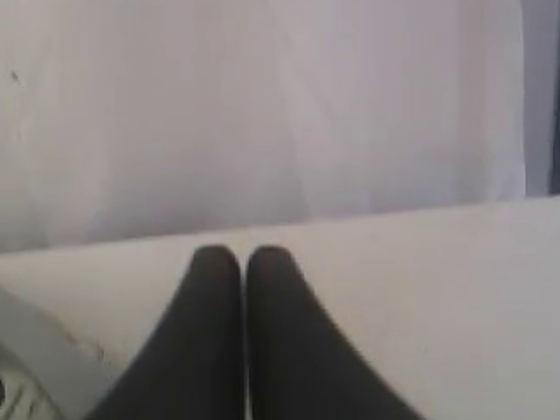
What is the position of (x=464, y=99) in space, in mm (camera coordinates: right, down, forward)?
(163, -99, 765)

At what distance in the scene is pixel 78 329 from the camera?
0.679 m

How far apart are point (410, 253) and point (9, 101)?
356 mm

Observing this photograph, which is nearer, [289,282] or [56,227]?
[289,282]

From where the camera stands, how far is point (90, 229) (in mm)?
792

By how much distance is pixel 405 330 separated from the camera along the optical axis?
0.643 m

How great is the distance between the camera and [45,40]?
0.672m

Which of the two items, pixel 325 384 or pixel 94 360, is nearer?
pixel 325 384

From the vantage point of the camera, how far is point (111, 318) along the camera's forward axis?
68.5 cm

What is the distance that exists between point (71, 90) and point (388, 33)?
271mm

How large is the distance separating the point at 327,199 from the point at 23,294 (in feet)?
0.942

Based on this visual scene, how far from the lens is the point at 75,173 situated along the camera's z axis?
0.753 metres

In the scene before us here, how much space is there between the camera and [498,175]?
0.816m

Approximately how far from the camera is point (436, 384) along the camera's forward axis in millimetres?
602

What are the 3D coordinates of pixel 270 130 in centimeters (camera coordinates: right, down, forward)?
(-0.8, -7.0, 75.4)

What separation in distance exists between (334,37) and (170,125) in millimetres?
161

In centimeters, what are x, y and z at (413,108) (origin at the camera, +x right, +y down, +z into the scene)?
(11.9, -9.1, 76.2)

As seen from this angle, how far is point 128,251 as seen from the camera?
2.464 feet

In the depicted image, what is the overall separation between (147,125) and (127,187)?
69mm

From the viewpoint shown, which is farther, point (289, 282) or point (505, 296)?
point (505, 296)

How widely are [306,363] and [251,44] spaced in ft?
2.063
